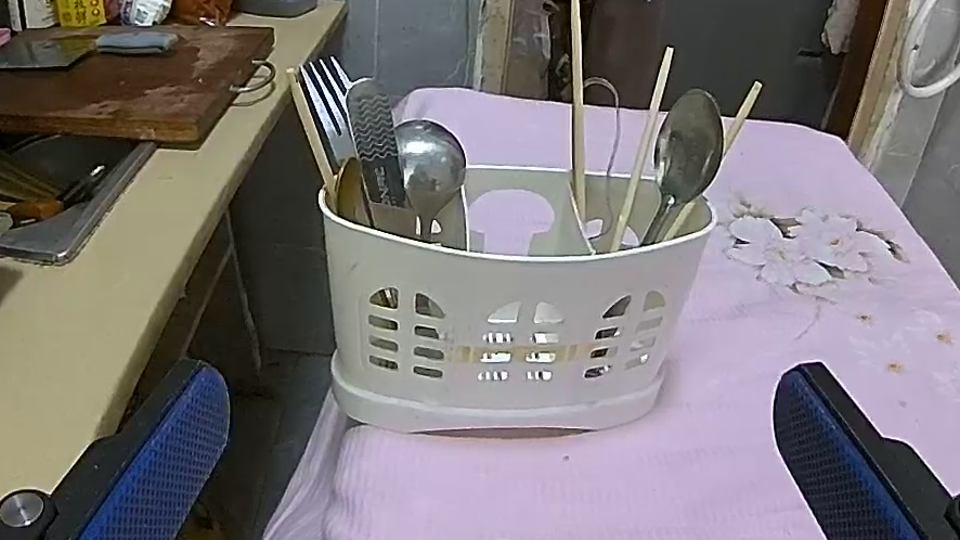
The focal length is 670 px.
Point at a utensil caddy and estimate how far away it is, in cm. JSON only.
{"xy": [557, 334], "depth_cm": 30.6}
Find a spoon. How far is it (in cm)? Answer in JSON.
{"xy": [689, 143], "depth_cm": 32.2}
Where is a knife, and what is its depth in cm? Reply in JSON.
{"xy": [364, 104], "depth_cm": 30.9}
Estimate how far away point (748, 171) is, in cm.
62.6
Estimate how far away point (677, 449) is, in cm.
33.9
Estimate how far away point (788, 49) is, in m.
1.419
